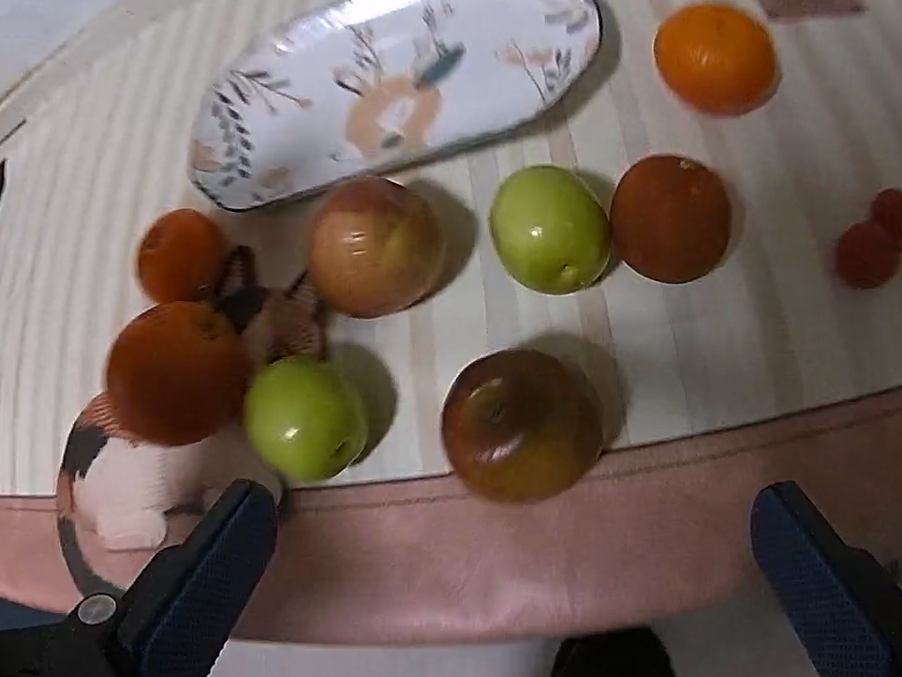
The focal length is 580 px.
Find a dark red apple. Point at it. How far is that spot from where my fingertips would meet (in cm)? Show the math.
Where the fingertips would meet: pixel (517, 481), depth ~ 12.9 cm
Dark red apple: pixel (521, 423), depth ~ 20.8 cm
Ahead = object depth - fingertip depth = 20.8 - 12.9 = 7.9 cm
Right of the fingertips ~ 0.2 cm
Down from the fingertips ~ 0.0 cm
Straight-line distance = sqrt(ahead**2 + right**2 + down**2) = sqrt(7.9**2 + 0.2**2 + 0.0**2) = 7.9 cm
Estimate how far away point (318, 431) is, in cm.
24.3
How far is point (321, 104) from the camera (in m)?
0.348
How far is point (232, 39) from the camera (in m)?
0.416
